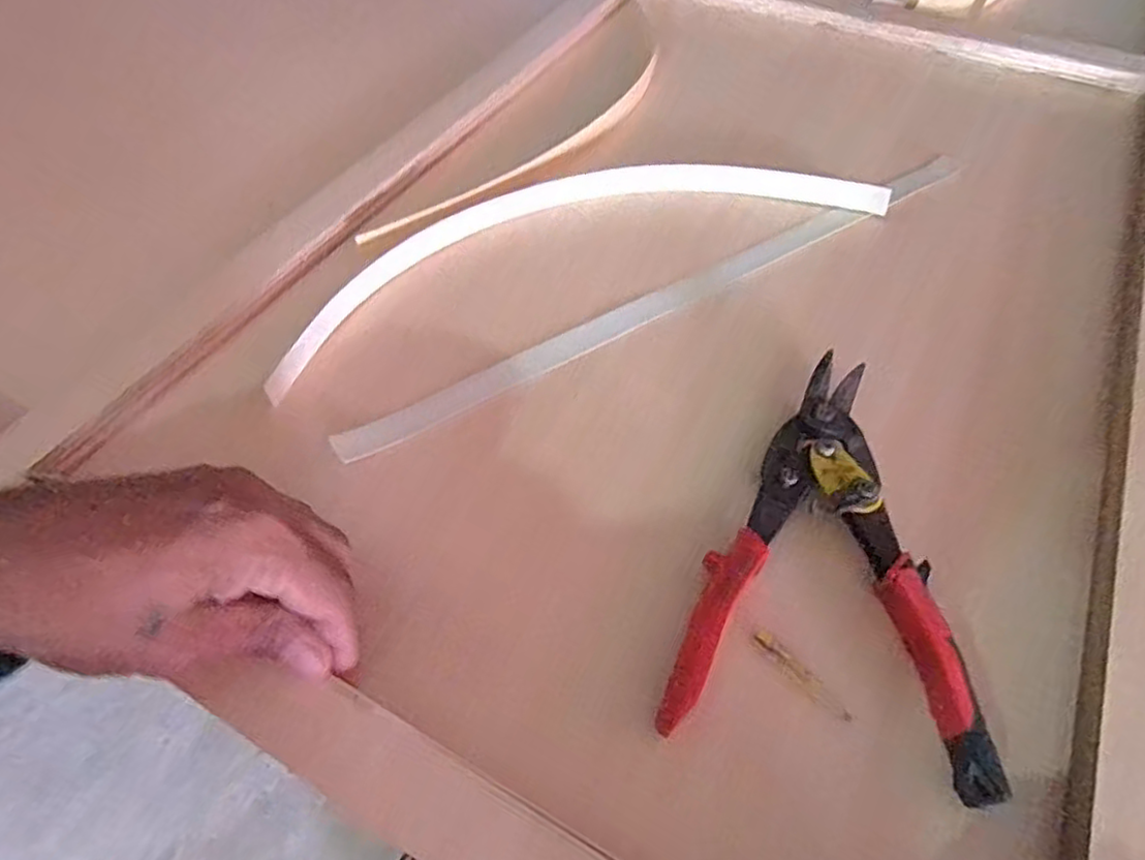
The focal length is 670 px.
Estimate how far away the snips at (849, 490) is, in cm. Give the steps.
Edges: (828, 351), (1005, 801)
True size ≈ 24.8 cm
Apparent size = √((1005 − 828)² + (801 − 351)²) = 484 px
Depth = focal length × true size / apparent size = 670 × 24.8 / 484 = 34.3 cm
